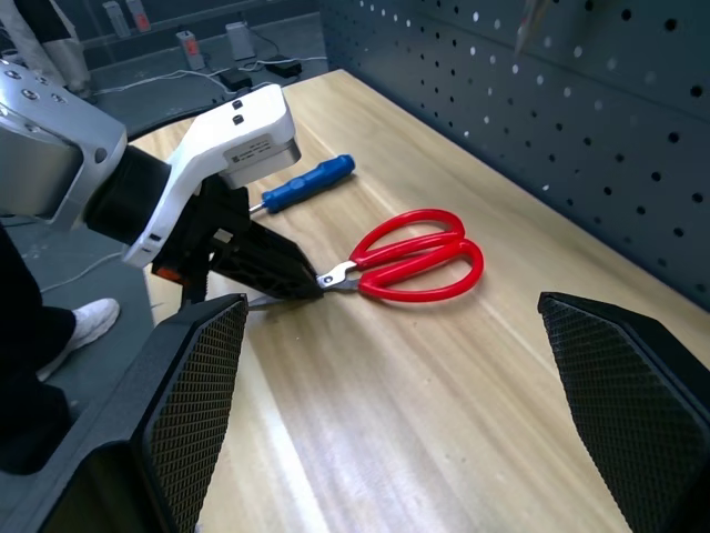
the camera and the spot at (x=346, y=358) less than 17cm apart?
no

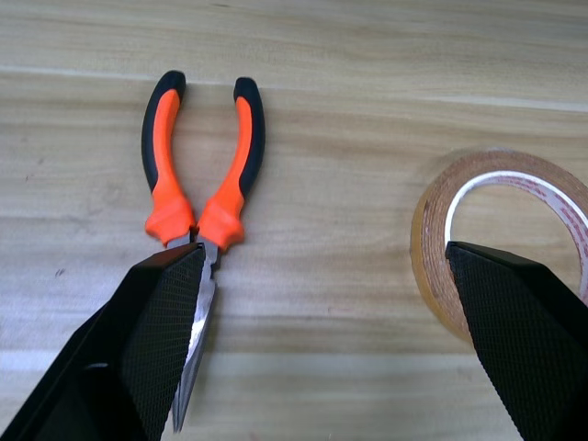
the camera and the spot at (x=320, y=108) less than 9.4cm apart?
no

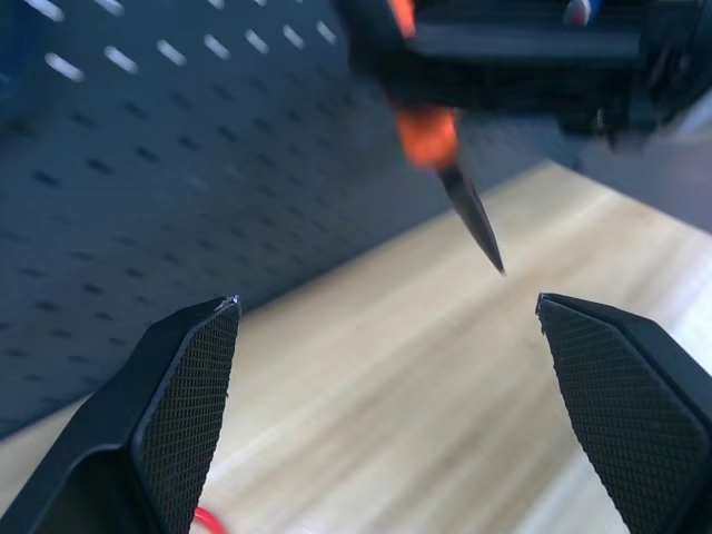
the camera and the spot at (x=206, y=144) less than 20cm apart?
no

